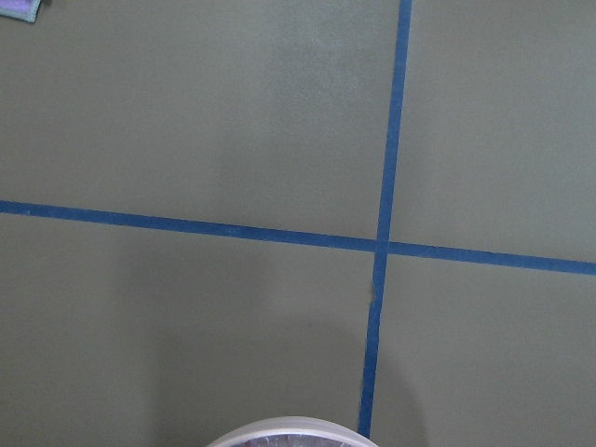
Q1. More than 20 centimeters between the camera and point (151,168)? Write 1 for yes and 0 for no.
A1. 1

